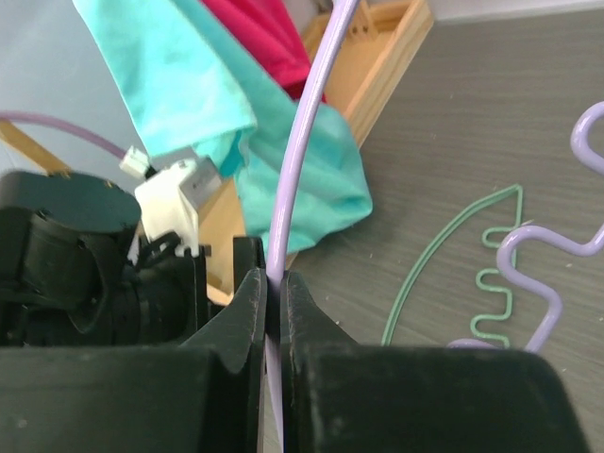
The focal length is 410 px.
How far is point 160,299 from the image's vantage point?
0.874ft

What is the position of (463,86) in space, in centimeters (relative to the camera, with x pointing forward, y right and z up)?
(57.2, 22.2, 19.2)

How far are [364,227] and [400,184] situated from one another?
74 mm

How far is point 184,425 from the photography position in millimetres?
31

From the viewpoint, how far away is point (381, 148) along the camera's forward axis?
1.914 feet

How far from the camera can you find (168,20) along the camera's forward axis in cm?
24.0

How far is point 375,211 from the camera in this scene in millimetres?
528

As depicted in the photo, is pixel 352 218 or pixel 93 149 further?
pixel 93 149

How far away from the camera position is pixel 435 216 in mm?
480

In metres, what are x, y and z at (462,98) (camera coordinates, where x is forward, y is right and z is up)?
(0.560, 0.216, 0.172)

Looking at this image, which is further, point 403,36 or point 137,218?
point 403,36

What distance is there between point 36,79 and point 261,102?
1.143ft

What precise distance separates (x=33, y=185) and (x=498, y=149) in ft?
1.550

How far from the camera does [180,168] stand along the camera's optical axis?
291mm

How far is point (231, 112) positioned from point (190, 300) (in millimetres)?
131

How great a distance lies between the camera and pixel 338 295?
1.593ft

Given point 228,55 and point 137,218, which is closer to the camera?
point 137,218

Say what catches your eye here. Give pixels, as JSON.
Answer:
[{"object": "lilac arched plastic hanger", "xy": [315, 104]}]
